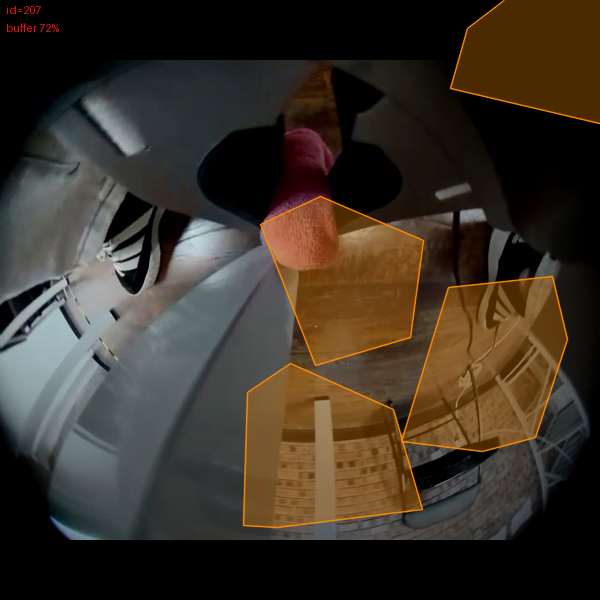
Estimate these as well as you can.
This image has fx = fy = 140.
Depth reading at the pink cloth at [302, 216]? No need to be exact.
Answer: 7 cm.
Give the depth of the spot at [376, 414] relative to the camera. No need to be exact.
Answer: 64 cm.
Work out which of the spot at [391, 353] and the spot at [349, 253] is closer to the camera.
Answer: The spot at [349, 253].
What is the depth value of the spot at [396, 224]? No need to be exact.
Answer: 15 cm.
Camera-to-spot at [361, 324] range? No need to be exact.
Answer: 25 cm.
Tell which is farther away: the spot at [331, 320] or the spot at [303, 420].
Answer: The spot at [303, 420].
